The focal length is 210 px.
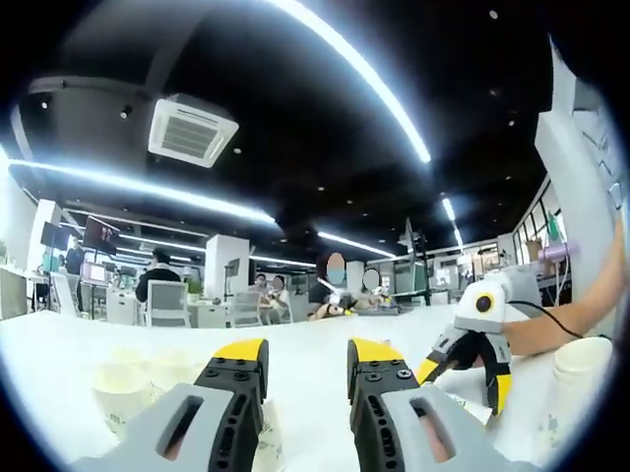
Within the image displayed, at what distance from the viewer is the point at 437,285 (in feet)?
14.757

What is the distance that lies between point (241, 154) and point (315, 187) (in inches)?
51.29

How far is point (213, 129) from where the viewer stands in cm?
181.6

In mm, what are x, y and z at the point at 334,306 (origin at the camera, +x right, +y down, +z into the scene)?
(154, 435, 1457)

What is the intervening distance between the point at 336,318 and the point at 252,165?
93.44 inches

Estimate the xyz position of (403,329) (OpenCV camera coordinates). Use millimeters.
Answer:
(362, 337, 734)

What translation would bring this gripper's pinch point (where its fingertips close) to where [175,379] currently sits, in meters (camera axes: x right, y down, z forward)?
(-0.130, 0.078, 0.014)

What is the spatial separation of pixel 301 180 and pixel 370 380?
10.612 ft

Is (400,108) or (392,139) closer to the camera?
(400,108)

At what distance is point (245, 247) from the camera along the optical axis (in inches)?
206.11

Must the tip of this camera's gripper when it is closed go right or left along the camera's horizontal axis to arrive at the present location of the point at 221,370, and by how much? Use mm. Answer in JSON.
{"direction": "left", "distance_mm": 35}

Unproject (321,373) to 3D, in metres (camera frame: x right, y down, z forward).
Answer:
(0.018, 0.264, 0.376)

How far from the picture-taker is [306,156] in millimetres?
2634

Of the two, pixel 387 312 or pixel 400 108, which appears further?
pixel 400 108

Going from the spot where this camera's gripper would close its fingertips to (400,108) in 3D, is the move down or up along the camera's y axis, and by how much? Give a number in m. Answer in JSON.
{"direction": "up", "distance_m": 1.397}

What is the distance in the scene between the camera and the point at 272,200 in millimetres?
3640

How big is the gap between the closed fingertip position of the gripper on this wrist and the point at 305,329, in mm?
881

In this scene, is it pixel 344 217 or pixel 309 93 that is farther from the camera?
pixel 344 217

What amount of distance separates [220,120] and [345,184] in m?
2.128

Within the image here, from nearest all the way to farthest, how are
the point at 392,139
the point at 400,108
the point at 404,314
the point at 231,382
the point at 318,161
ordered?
1. the point at 231,382
2. the point at 404,314
3. the point at 400,108
4. the point at 392,139
5. the point at 318,161

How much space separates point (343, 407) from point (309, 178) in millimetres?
3119

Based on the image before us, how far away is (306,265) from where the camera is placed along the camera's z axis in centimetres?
530.5

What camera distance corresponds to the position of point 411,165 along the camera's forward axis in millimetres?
2663

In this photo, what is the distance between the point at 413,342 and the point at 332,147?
246.7 centimetres

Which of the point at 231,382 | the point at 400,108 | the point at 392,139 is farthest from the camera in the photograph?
the point at 392,139

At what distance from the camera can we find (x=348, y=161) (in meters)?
2.711

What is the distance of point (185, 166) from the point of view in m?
2.570
